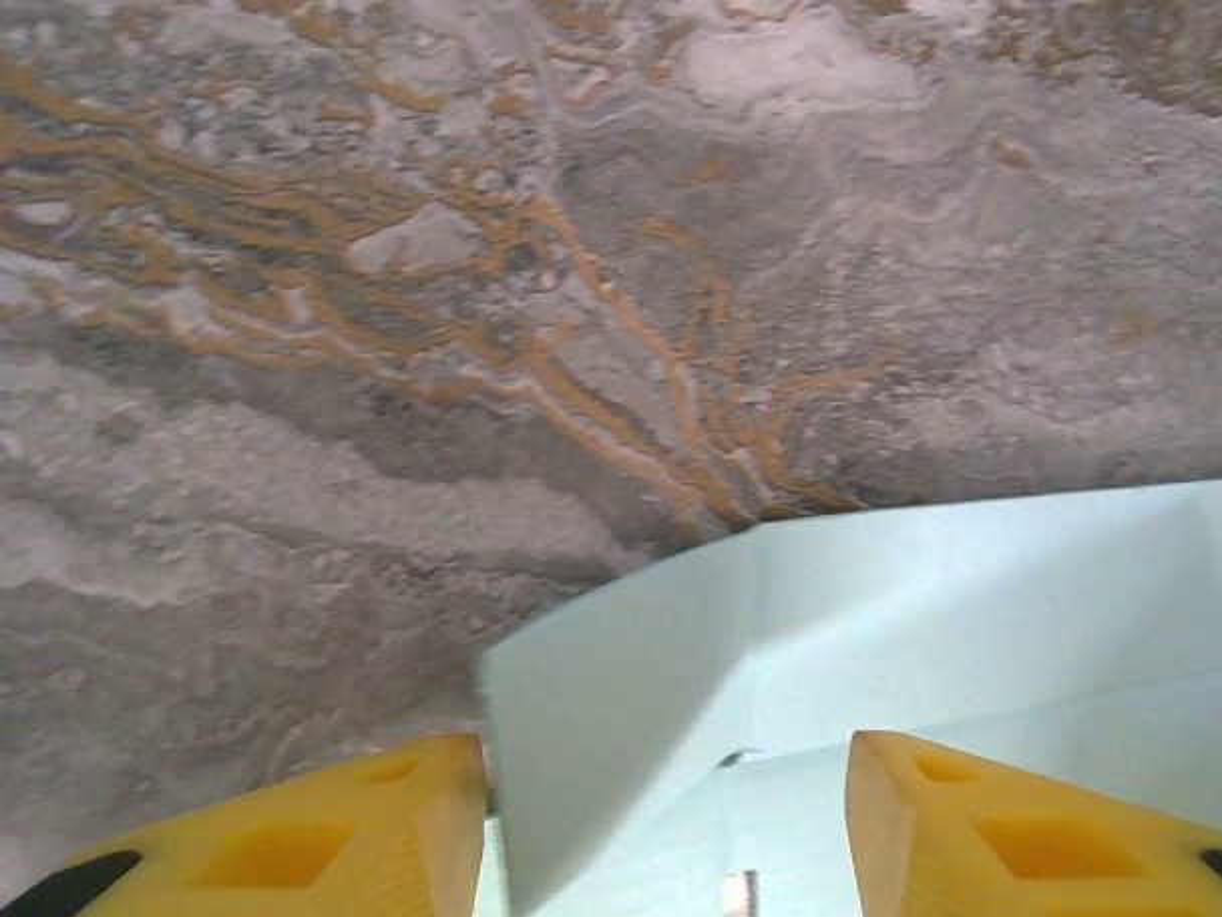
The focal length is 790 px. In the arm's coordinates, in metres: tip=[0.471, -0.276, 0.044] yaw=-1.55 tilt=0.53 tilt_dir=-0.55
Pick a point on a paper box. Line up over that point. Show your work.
Paper box: pixel (965, 606)
Going straight down, the gripper lands at: (625, 733)
Offset right in the picture ~ 0.059 m
Offset up in the picture ~ 0.015 m
Picture right, in the arm's axes = (cos(yaw), sin(yaw)) = (cos(-1.55), sin(-1.55)) = (0.021, -1.000)
Picture up, in the arm's axes = (-sin(yaw), cos(yaw)) = (1.000, 0.021)
Move = offset right * picture right + offset up * picture up = 0.059 * (0.021, -1.000) + 0.015 * (1.000, 0.021) = (0.016, -0.059) m
Target = tip + move = (0.471, -0.276) + (0.016, -0.059) = (0.487, -0.335) m
Length of the move = sqrt(0.016**2 + (-0.059)**2) = 0.061 m
Lined up already (within 0.02 m)? 0.061 >= 0.02, so no
